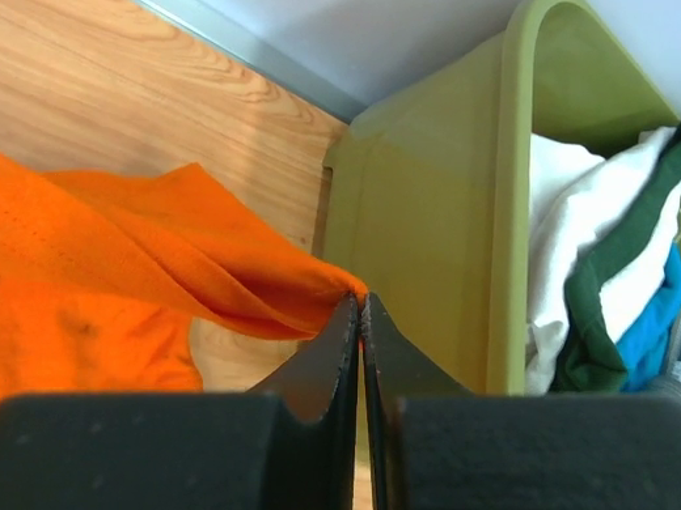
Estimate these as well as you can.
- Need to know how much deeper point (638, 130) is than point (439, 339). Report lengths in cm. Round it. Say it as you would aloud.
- Fourteen centimetres
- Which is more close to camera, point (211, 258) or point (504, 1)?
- Point (211, 258)
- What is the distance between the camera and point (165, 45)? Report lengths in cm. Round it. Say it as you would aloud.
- Twenty-eight centimetres
